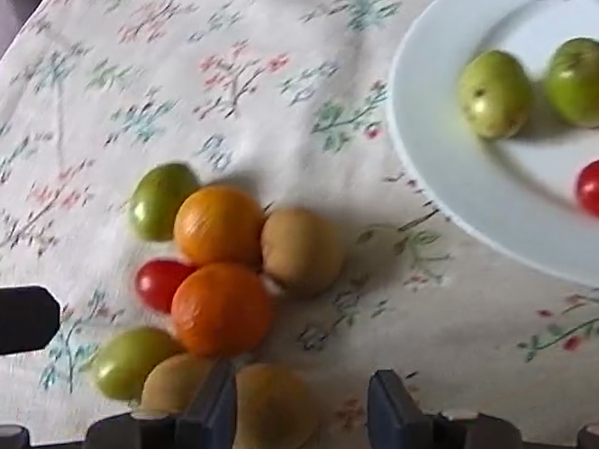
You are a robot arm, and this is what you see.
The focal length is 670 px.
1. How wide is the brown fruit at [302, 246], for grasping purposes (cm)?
2.7
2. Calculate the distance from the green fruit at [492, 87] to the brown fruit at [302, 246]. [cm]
8.7
